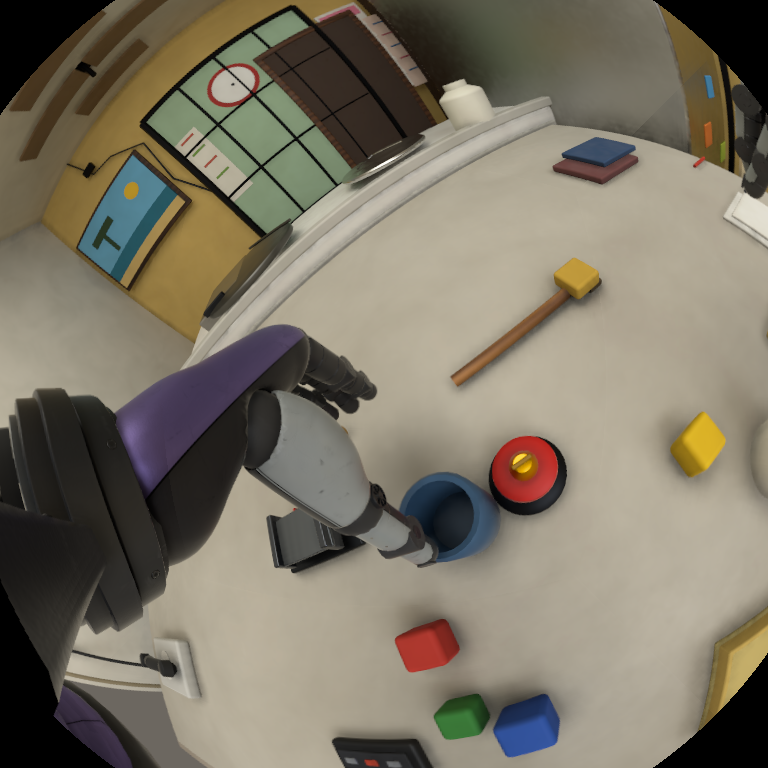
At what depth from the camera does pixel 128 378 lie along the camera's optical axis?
1.408 metres

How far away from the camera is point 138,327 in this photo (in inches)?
66.65

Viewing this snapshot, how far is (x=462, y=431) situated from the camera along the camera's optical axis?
0.387 metres

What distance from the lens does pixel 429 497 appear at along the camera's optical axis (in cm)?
30.5

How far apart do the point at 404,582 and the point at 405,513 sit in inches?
5.55

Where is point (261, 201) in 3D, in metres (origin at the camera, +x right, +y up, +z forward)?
(-0.909, 1.354, 1.656)

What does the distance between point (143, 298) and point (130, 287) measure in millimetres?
198

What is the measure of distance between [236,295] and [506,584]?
115.5 centimetres

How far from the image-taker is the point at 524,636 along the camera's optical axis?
203mm

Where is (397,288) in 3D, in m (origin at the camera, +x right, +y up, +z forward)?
(0.032, 0.225, 0.640)

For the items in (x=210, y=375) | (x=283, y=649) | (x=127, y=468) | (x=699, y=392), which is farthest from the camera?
(x=283, y=649)

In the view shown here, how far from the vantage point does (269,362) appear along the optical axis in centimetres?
14.2

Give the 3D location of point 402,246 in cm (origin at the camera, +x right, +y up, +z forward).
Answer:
(5.2, 38.8, 73.3)

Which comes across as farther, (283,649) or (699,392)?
(283,649)

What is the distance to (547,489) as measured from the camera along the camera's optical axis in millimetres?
245

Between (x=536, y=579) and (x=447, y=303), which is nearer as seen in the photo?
(x=536, y=579)

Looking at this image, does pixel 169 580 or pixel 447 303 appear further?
pixel 169 580

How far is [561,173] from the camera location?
534 mm

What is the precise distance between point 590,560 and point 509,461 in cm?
16.3

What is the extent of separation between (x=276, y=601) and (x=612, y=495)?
568 millimetres

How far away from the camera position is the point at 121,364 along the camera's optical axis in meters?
1.394

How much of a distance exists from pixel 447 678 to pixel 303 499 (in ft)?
1.129

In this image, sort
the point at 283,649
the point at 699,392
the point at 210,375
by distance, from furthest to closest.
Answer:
1. the point at 283,649
2. the point at 699,392
3. the point at 210,375
